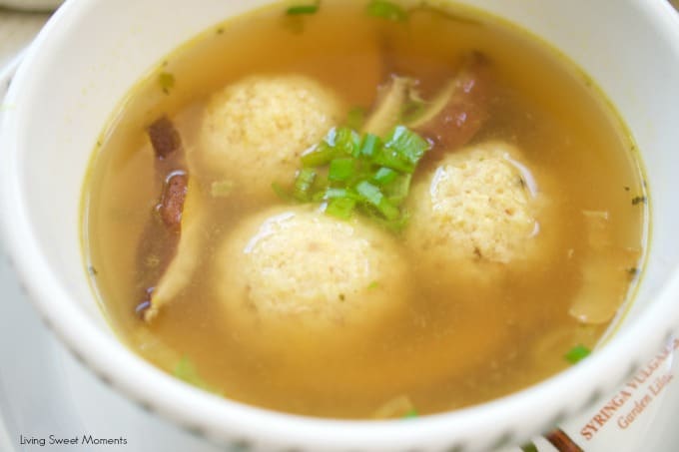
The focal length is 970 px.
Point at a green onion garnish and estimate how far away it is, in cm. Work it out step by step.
Position in the image: (361, 174)
Edges: (274, 186), (423, 156)
Size in the image = √((423 - 274)² + (186 - 156)²) = 152 px
Actual size ≈ 3.6 cm
Depth = focal length · actual size / size in the image = 970 · 3.6 / 152 = 23.0 cm
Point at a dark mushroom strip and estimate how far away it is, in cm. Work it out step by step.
Position in the image: (164, 212)
Edges: (144, 315), (172, 124)
Size in the image = √((172 - 144)² + (315 - 124)²) = 193 px
Actual size ≈ 4.4 cm
Depth = focal length · actual size / size in the image = 970 · 4.4 / 193 = 22.1 cm
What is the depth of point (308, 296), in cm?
19.8
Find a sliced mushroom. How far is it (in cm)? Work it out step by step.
Position in the image: (183, 253)
Edges: (151, 320), (200, 188)
Size in the image = √((200 - 151)² + (320 - 188)²) = 141 px
Actual size ≈ 3.1 cm
Depth = focal length · actual size / size in the image = 970 · 3.1 / 141 = 21.3 cm
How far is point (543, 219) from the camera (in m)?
0.216
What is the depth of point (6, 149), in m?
0.179
